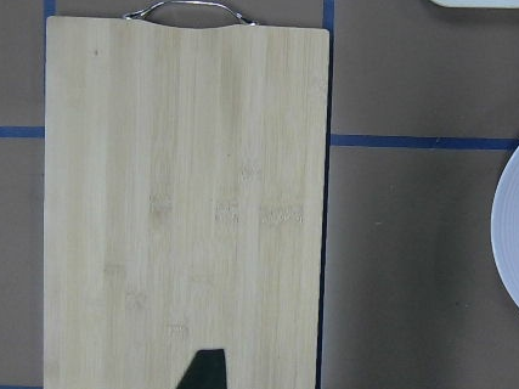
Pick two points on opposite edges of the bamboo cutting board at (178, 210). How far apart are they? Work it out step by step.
Actual size ≈ 24.3 cm
Edge pixels: (44, 205), (321, 216)
Size in pixels = √((321 - 44)² + (216 - 205)²) = 277 px
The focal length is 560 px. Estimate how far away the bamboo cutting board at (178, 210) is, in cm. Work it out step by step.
Distance = focal length × actual size / size in pixels = 560 × 24.3 / 277 = 49.1 cm
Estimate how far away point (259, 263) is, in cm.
49.8
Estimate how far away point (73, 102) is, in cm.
48.8
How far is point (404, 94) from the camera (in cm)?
50.0
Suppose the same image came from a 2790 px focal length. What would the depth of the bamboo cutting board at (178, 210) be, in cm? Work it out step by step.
Distance = focal length × actual size / size in pixels = 2790 × 24.3 / 277 = 244.8 cm
